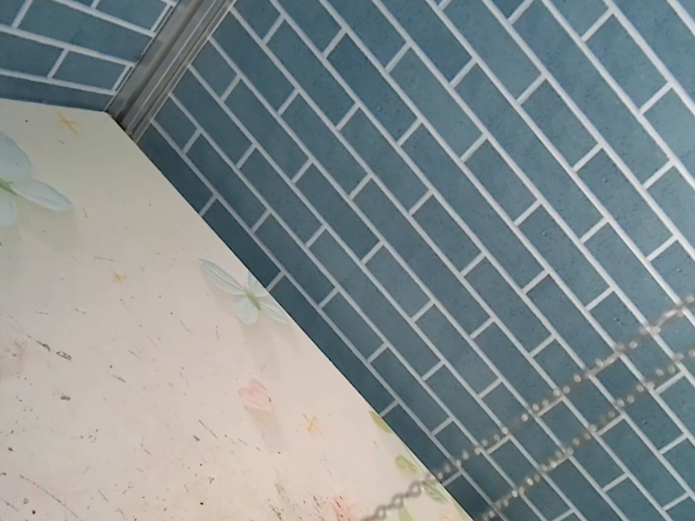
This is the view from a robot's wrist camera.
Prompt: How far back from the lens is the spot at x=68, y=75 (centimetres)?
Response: Roughly 55.3 centimetres.

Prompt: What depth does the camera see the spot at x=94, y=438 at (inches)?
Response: 12.3 inches, roughly.

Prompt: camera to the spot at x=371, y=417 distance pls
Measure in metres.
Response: The depth is 0.570 metres.

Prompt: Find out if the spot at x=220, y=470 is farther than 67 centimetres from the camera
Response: No

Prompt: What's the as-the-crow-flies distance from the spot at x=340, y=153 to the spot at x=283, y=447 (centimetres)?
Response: Roughly 32.3 centimetres in a straight line.

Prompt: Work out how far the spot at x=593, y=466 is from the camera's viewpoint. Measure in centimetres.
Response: Looks like 59.2 centimetres.

